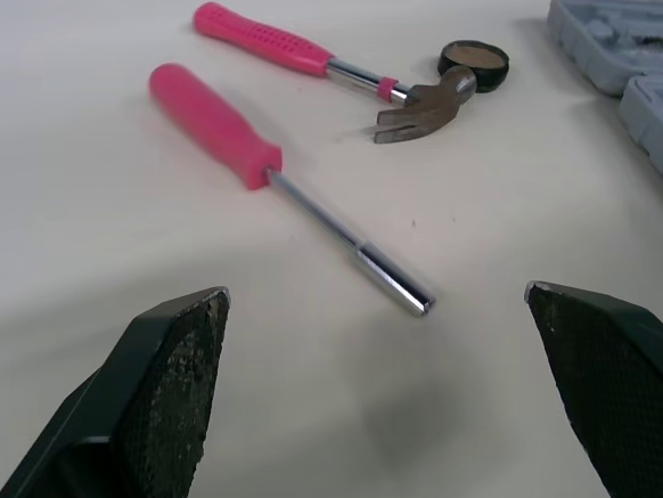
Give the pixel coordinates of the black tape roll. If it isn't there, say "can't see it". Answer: column 474, row 59
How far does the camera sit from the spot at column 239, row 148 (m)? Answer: 0.171
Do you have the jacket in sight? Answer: no
